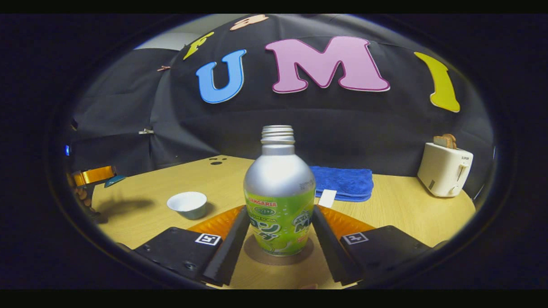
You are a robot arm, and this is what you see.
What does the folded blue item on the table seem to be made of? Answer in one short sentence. It seems to be made of soft fabric, like a towel.
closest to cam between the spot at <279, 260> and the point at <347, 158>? the spot at <279, 260>
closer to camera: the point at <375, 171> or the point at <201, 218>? the point at <201, 218>
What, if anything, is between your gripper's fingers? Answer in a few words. A silver and green bottle.
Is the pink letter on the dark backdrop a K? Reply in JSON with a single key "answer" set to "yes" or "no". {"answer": "no"}
